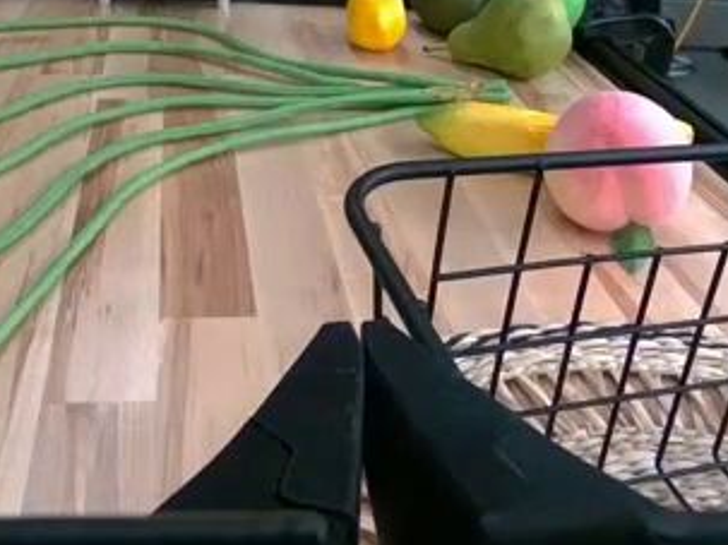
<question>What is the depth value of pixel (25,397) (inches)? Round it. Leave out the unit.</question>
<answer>12</answer>
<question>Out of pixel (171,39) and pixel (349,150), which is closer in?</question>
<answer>pixel (349,150)</answer>
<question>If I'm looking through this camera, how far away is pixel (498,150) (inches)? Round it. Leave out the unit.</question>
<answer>19</answer>
